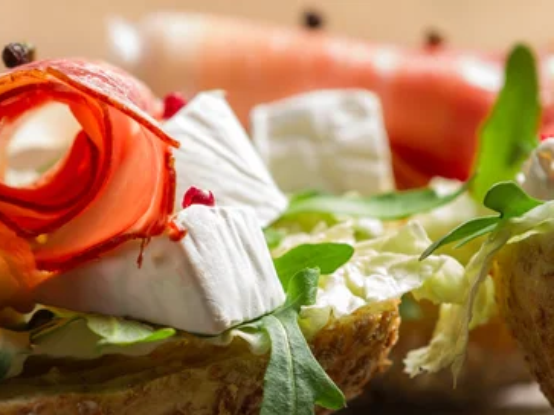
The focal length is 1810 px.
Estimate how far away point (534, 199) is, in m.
0.27
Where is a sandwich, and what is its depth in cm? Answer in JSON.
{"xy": [80, 295], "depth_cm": 25.8}
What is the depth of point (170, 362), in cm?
26.2
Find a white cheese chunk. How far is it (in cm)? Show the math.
Pixel: (179, 276)
Opposite edges: (35, 295), (270, 264)
Span in the image = sqrt((270 - 35)**2 + (295 - 264)**2) = 237 px
Real span ~ 3.3 cm
Depth = focal length * real span / span in the image = 1810 * 3.3 / 237 = 25.2 cm
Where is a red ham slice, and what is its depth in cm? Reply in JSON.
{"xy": [81, 182], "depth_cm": 26.2}
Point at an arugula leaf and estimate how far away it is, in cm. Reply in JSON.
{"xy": [293, 397], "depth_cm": 25.5}
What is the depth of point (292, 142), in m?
0.34
